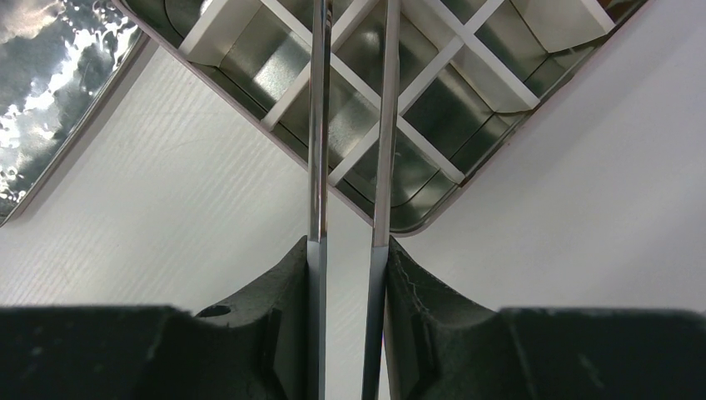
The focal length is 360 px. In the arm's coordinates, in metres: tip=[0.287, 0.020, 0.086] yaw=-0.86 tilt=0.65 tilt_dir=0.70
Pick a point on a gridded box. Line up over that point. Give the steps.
Gridded box: at (218, 28)
Spot straight below the gripper: (347, 198)
Gap right in the image ≈ -0.060 m
Gap up in the image ≈ 0.090 m
Image right, in the arm's axes = (cos(yaw), sin(yaw)) = (cos(-0.86), sin(-0.86)) = (0.652, -0.758)
Image up, in the arm's axes = (-sin(yaw), cos(yaw)) = (0.758, 0.652)
Move = gap right × image right + gap up × image up = -0.060 × (0.652, -0.758) + 0.090 × (0.758, 0.652) = (0.029, 0.104) m
Goal = tip + move = (0.287, 0.020) + (0.029, 0.104) = (0.316, 0.124) m
Distance to move = √(0.029² + 0.104²) = 0.108 m
Lined up to begin with (within 0.02 m)? 0.108 ≥ 0.02, so no
